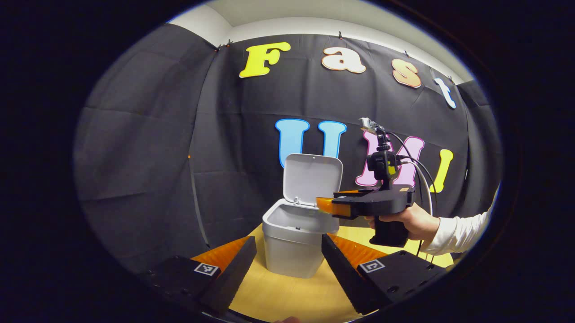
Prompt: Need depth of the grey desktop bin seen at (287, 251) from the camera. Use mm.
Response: The camera is 349 millimetres from the grey desktop bin seen at (287, 251).

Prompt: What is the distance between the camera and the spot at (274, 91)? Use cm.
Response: Around 65.4 centimetres.

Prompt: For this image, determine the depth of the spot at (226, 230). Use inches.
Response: Approximately 33.5 inches.

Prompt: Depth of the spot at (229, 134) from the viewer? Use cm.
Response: Looks like 75.1 centimetres.

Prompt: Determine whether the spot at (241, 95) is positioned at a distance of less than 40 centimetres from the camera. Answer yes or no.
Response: no

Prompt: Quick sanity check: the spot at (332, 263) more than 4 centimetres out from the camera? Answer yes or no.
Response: yes

